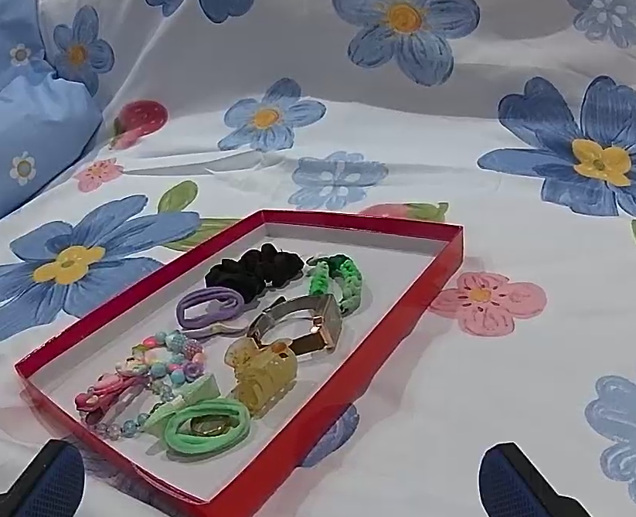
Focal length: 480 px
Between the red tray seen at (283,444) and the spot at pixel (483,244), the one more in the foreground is the red tray seen at (283,444).
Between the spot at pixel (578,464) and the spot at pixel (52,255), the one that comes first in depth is the spot at pixel (578,464).
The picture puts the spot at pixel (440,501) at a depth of 18 centimeters.
